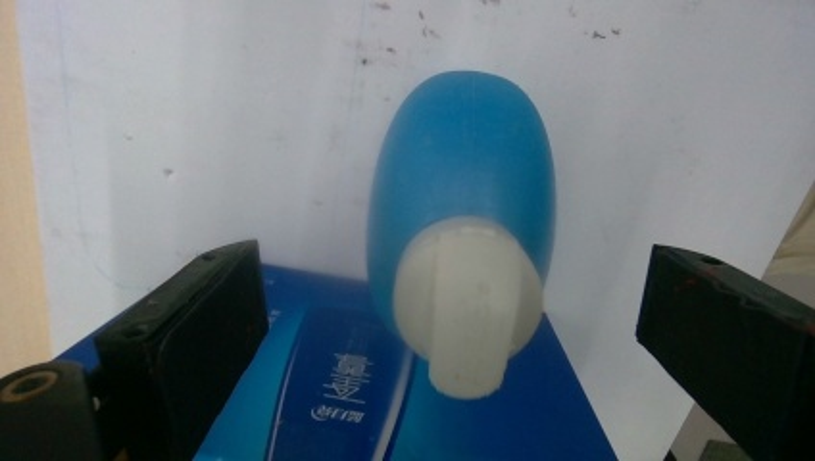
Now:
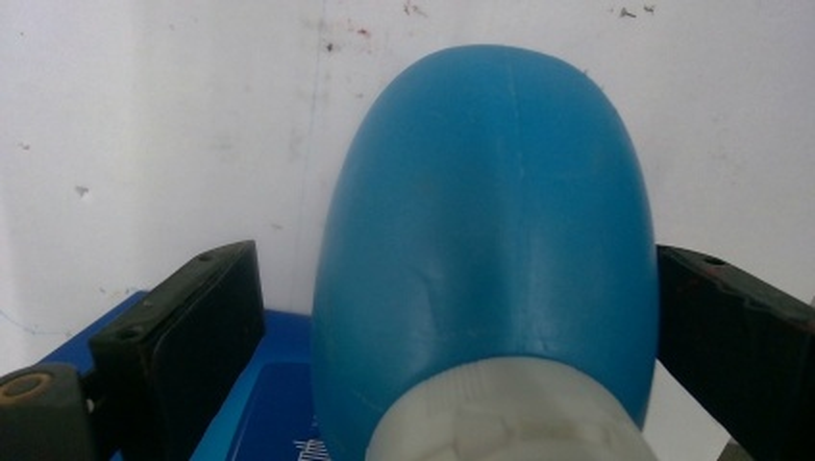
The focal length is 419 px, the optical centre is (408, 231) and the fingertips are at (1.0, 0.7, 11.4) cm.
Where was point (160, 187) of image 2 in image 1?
[229, 170]
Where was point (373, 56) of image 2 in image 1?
[398, 69]
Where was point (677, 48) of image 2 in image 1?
[640, 62]
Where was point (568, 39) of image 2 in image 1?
[551, 55]
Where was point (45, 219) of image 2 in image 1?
[138, 195]
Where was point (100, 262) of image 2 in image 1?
[178, 230]
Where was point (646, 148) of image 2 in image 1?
[618, 142]
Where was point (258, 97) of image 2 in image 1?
[308, 99]
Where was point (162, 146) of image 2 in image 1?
[232, 138]
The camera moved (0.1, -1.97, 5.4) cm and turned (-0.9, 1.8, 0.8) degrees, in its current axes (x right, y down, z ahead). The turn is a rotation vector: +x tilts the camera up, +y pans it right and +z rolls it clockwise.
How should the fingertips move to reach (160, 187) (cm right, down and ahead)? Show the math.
Match in image 1: (229, 170)
Lens distortion: small
With the camera's turn undone = (229, 170) rotated by (0.9, -1.8, -0.8) degrees = (212, 165)
Parallax in x = 212 - 160 = 52 px
Pixels from centre = 212 - 408 = -196 px
Depth = (focal length · move right - pixels from centre · move ahead) / parallax = (419 · 0.1 - (-196) · 5.4) / 52 = (41.9 - (-1058.4)) / 52 = 1100.3 / 52 = 21.2 cm
Right of the camera = (x - centre x) · depth / focal length = (160 - 408) · 21.2 / 419 = -12.5 cm
Down from the camera = (y - centre y) · depth / focal length = (187 - 231) · 21.2 / 419 = -2.2 cm
From the fingertips = (right, down, depth) - fingertips = (-12.5, -2.2, 21.2) - (1.0, 0.7, 11.4) = (-13.5, -2.9, 9.8) cm
If I closed now, would that point be between the fingertips? no
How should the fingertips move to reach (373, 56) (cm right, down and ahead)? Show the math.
Match in image 1: (398, 69)
Lens distortion: small
With the camera's turn undone = (398, 69) rotated by (0.9, -1.8, -0.8) degrees = (382, 61)
Parallax in x = 382 - 373 = 9 px, too small to triangulate
Depth ≈ 19.5 cm
Right of the camera = (x - centre x) · depth / focal length = (373 - 408) · 19.5 / 419 = -1.6 cm
Down from the camera = (y - centre y) · depth / focal length = (56 - 231) · 19.5 / 419 = -8.1 cm
From the fingertips = (right, down, depth) - fingertips = (-1.6, -8.1, 19.5) - (1.0, 0.7, 11.4) = (-2.6, -8.8, 8.1) cm
If I closed now, would that point be between the fingertips? no
